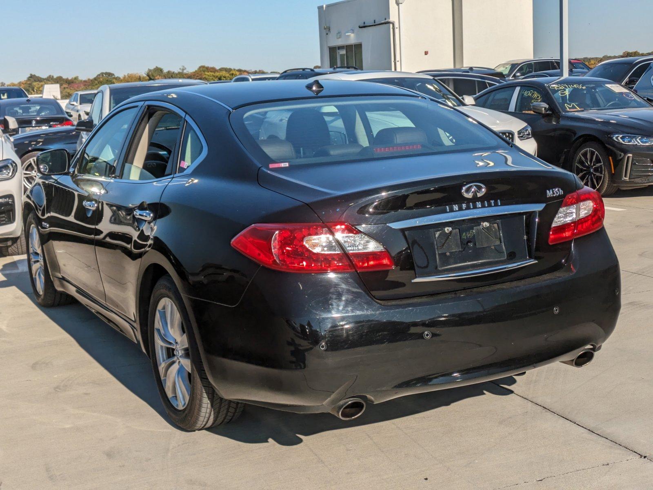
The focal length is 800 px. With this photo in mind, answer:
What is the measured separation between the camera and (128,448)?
3.59 metres

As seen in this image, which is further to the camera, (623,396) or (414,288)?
(623,396)

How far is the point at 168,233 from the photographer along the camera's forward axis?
3.57 metres

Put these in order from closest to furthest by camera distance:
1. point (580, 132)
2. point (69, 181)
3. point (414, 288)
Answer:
point (414, 288) → point (69, 181) → point (580, 132)

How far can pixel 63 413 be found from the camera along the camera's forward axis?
402cm

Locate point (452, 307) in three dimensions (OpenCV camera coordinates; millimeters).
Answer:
(481, 238, 3068)

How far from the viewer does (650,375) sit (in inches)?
163

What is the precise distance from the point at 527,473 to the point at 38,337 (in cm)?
348

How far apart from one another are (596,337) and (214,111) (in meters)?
2.04

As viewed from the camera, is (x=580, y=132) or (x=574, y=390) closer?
(x=574, y=390)

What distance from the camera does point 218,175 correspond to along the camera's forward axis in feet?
11.5

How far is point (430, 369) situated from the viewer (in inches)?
122

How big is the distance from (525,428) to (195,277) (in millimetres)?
1616

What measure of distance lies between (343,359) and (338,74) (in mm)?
8320

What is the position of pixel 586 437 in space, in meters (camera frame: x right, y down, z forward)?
(1.13, 0.83, 3.49)

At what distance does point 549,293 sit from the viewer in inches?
128

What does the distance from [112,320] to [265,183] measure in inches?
66.8

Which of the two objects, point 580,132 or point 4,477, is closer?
point 4,477

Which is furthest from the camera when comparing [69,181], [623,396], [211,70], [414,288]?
[211,70]

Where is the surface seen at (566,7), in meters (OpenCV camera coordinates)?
(4.69, -4.65, 15.71)

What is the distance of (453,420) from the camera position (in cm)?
373

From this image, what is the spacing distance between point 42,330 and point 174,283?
7.72ft

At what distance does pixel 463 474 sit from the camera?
3.21m
